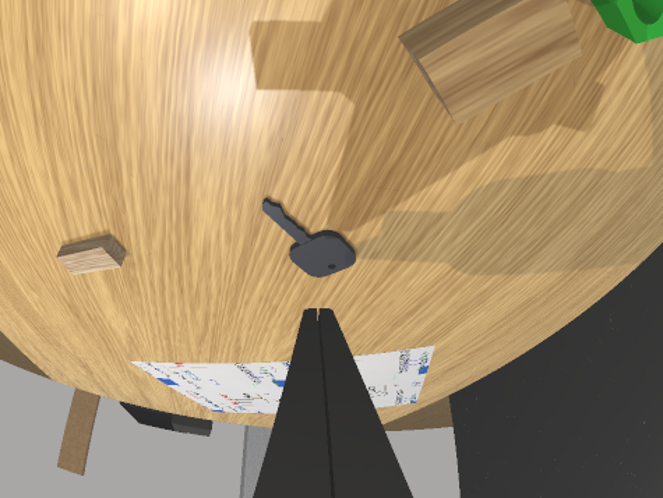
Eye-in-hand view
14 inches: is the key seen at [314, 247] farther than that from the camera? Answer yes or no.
no
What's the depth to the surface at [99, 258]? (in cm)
14.9 centimeters or so.
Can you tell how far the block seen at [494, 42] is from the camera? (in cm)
Maybe 6.9 centimeters.
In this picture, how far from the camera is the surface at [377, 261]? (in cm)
17.4 centimeters or so.
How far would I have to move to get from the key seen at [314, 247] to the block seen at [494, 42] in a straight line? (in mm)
Looks like 114 millimeters.
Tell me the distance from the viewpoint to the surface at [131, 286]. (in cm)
Approximately 18.6 centimeters.
